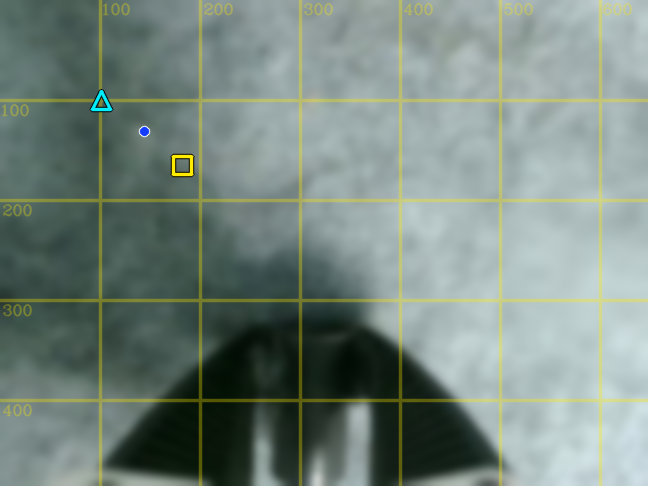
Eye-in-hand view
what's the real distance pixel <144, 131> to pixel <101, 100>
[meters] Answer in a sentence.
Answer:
I get 0.010 m.
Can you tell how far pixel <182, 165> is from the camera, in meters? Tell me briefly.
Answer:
Estimated at 0.105 m.
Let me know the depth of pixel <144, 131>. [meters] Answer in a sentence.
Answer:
I'd say 0.104 m.
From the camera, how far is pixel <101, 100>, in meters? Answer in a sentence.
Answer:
Its depth is about 0.103 m.
